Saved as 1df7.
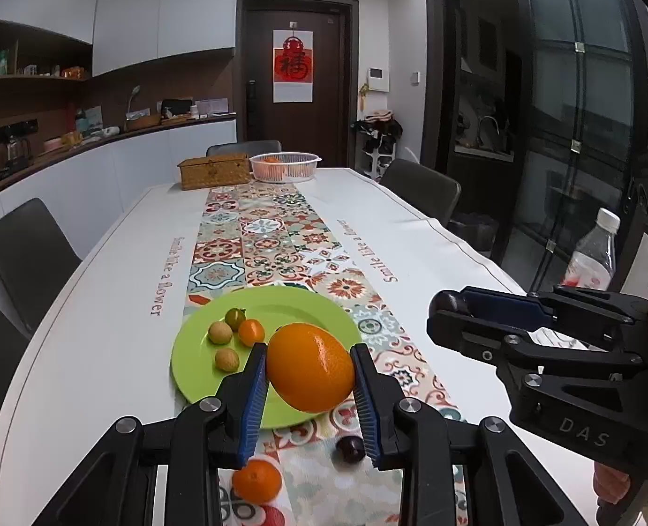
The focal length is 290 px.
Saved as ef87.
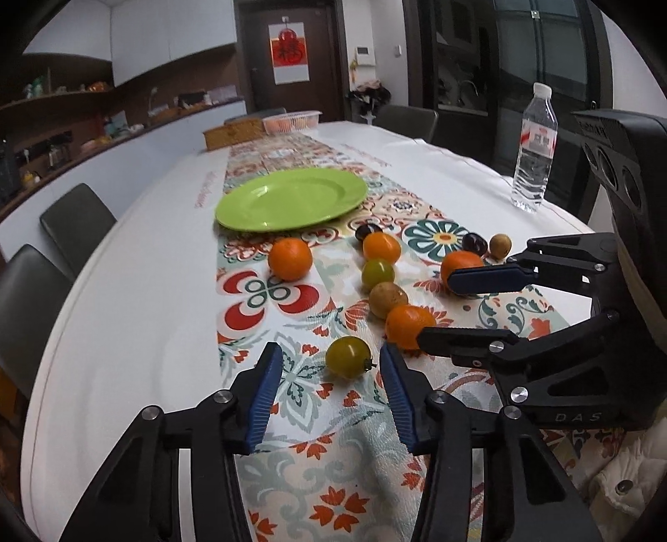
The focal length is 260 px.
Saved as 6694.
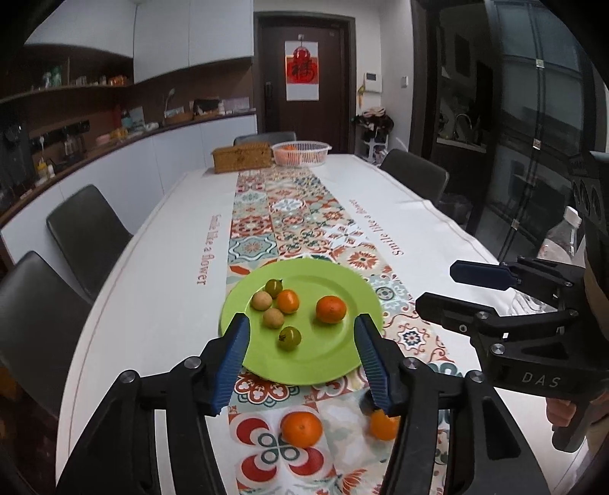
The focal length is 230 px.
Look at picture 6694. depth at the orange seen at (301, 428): 6.7 inches
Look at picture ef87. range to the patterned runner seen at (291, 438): 5.0 inches
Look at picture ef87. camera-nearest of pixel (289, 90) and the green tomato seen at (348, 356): the green tomato seen at (348, 356)
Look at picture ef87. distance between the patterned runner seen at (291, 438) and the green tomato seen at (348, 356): 2.3 inches
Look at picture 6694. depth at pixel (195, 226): 21.2 inches
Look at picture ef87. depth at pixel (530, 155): 10.3 inches
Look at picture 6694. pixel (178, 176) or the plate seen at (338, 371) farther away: pixel (178, 176)
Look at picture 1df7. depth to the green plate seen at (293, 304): 14.8 inches
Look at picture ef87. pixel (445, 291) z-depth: 8.1 inches
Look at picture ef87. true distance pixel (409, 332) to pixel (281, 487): 4.7 inches
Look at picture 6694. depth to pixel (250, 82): 61.8 inches
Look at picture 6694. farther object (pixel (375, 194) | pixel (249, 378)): pixel (375, 194)
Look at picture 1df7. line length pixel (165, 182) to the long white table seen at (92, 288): 60.3 inches
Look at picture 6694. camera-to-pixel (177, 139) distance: 59.2 inches
